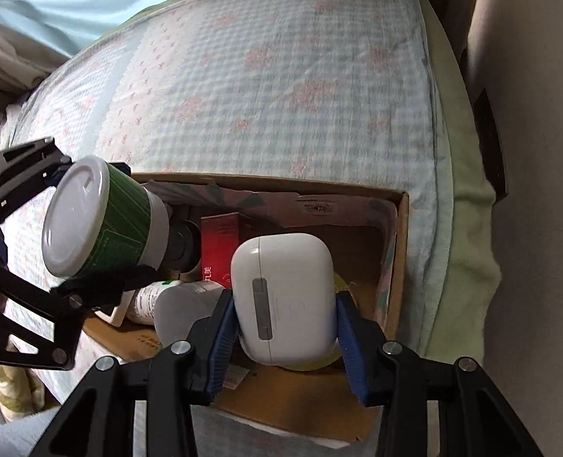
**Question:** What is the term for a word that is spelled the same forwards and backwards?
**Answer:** A palindrome

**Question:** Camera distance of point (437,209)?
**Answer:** 21.8 cm

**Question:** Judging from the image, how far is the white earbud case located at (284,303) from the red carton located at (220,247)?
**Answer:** 13.6 cm

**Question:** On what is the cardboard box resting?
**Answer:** On the patterned bed cover

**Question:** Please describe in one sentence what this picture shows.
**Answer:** Black robotic grippers hold a white rounded case and a green-labelled container over a box of assorted items on a patterned bed cover.

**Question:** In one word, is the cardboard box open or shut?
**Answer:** Open

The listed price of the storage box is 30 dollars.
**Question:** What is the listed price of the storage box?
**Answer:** The listed price of the storage box is 30 dollars.

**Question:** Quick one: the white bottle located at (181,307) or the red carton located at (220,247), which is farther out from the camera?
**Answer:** The red carton

